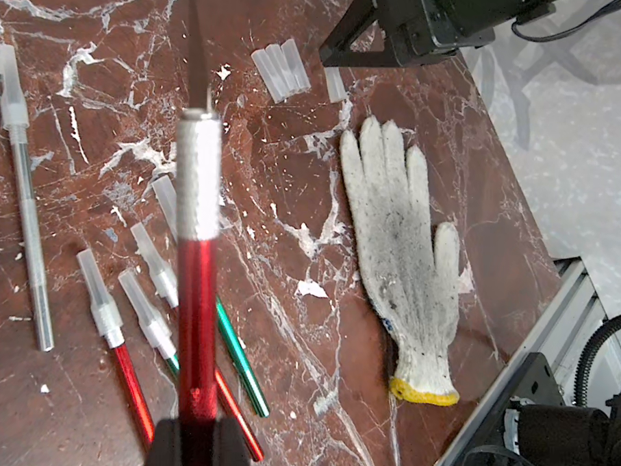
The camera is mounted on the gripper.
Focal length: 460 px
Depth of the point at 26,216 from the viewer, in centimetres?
Somewhere near 20 cm.
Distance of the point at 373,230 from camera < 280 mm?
Nope
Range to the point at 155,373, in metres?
Depth: 0.24 m.
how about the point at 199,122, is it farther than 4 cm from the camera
Yep
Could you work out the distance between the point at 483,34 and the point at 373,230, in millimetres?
Roughly 151 mm.
